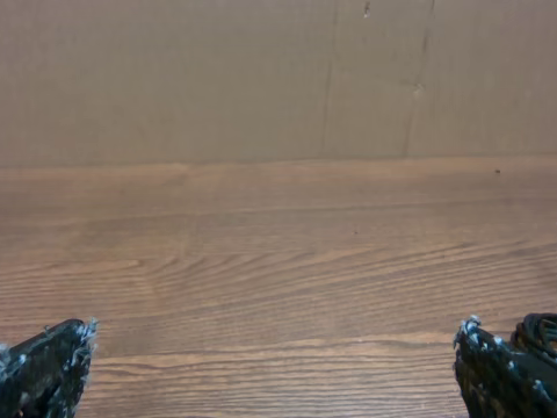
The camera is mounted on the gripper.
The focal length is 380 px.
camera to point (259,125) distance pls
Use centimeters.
59.8 centimeters
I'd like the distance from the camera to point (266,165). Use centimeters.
60.7 centimeters
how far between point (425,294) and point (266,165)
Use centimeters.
33.3 centimeters
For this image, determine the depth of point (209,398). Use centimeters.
26.1 centimeters
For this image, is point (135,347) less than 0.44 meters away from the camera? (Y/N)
Y
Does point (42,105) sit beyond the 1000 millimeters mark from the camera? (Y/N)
N
